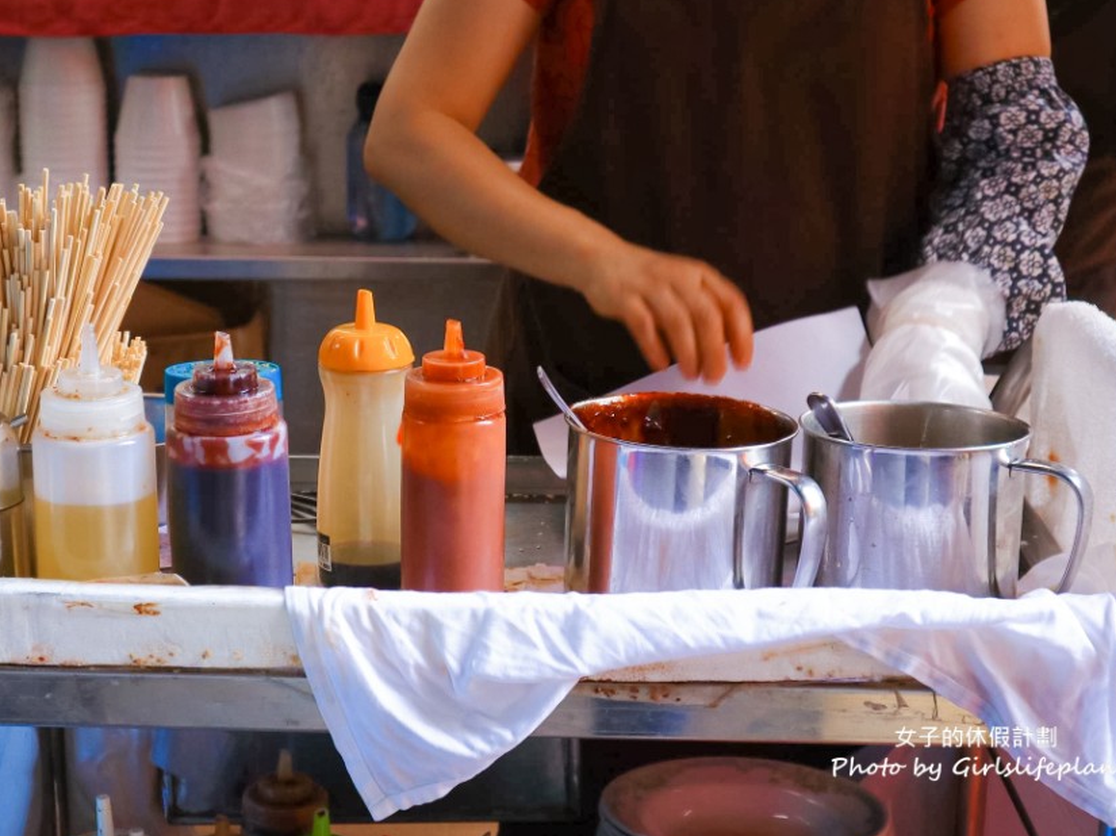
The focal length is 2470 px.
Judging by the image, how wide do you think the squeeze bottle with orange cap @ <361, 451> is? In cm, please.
About 5.3 centimetres across.
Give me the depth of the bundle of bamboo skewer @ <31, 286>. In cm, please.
Around 175.6 centimetres.
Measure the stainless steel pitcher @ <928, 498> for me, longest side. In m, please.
Approximately 0.186 metres.
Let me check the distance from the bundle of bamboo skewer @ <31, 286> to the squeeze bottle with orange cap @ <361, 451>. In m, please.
0.270 metres or so.
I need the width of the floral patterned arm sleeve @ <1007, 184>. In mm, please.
The floral patterned arm sleeve @ <1007, 184>: about 119 millimetres.
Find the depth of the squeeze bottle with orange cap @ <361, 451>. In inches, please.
The depth is 67.0 inches.
